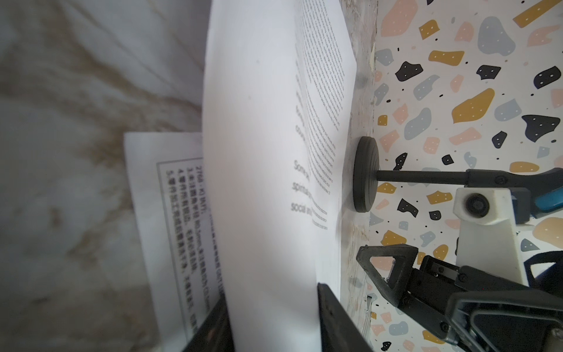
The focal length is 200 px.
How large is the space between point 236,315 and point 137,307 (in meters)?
0.030

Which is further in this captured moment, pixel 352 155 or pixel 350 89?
pixel 352 155

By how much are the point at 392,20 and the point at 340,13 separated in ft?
0.869

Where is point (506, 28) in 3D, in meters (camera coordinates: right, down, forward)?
(0.345, -0.220, 0.298)

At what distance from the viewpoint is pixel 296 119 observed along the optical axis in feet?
0.241

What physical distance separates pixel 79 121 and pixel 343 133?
20.9 centimetres

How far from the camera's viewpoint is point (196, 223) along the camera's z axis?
76mm

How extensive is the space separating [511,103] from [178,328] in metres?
0.512

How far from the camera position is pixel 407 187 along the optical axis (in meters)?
0.425

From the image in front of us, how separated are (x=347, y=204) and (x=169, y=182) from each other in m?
0.225

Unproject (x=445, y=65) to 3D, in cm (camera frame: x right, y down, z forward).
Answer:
(29.1, -19.3, 34.3)

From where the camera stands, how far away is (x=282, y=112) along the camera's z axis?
0.067 meters

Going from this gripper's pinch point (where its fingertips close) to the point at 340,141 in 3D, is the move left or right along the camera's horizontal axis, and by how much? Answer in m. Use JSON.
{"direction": "right", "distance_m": 0.067}

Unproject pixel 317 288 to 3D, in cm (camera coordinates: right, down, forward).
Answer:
(1.7, 4.4, 8.8)

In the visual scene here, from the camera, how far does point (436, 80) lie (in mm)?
354

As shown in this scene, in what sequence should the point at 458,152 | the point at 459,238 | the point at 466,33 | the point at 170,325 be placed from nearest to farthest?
the point at 170,325 → the point at 459,238 → the point at 466,33 → the point at 458,152

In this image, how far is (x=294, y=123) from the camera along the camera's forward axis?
0.072 metres

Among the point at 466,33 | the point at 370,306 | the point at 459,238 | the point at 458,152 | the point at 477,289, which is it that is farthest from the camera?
the point at 370,306

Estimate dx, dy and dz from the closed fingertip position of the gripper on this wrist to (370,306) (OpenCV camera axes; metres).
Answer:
(0.244, 0.251, 0.423)

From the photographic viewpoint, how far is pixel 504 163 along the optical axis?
0.345 m

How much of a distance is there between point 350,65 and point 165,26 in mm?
210

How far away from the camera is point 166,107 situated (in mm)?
63

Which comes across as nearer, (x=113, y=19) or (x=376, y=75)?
(x=113, y=19)

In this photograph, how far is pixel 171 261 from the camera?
0.069 meters

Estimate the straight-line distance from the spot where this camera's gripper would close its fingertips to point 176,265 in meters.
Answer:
0.049

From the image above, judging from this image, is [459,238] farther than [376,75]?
No

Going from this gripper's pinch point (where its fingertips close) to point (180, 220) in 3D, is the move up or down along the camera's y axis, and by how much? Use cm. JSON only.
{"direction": "up", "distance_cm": 3.9}
